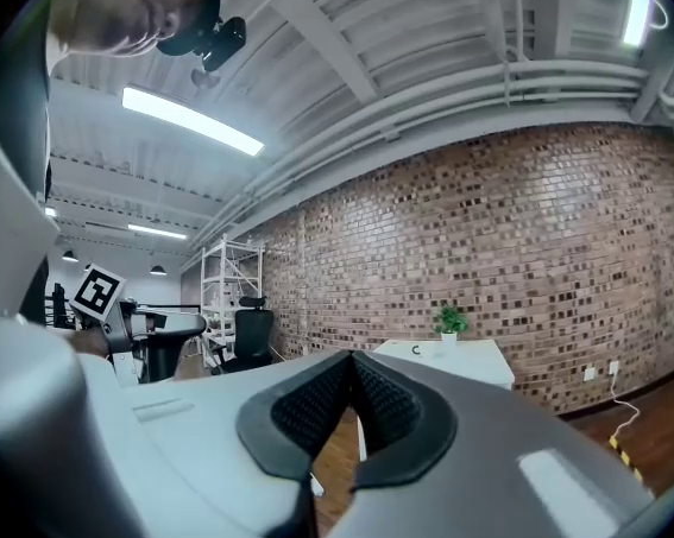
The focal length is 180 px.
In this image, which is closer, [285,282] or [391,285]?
[391,285]

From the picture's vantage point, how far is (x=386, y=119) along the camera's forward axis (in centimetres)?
117.1

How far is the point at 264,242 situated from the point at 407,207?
2136 millimetres

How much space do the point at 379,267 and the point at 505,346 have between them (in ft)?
3.755

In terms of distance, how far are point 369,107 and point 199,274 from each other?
5437 mm

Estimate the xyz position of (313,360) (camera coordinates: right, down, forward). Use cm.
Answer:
(-1.4, 5.1, 9.5)

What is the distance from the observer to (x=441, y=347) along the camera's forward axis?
3.380ft

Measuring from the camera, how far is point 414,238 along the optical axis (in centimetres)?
135.9

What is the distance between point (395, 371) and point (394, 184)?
5.627ft

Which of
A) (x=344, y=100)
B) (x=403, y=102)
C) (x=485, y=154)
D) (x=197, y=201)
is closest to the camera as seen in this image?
(x=485, y=154)

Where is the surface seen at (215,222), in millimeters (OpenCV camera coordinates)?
(-2413, -902, 3188)

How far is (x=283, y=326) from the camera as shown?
222.4 cm

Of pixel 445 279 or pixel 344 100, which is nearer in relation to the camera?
pixel 445 279

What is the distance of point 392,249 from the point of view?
146.3cm

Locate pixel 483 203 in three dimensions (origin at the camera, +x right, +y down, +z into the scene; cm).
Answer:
(107.7, -48.8, 104.4)

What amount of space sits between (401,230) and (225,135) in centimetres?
164.4

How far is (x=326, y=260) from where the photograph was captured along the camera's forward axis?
1.891 meters

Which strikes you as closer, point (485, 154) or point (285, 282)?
point (485, 154)

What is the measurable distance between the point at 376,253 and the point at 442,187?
79.8cm

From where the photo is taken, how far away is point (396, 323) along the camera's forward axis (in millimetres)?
1386

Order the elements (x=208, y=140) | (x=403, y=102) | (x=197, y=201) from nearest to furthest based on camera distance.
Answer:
(x=403, y=102) < (x=208, y=140) < (x=197, y=201)

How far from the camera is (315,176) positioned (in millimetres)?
2130

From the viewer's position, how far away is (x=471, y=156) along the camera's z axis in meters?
1.092
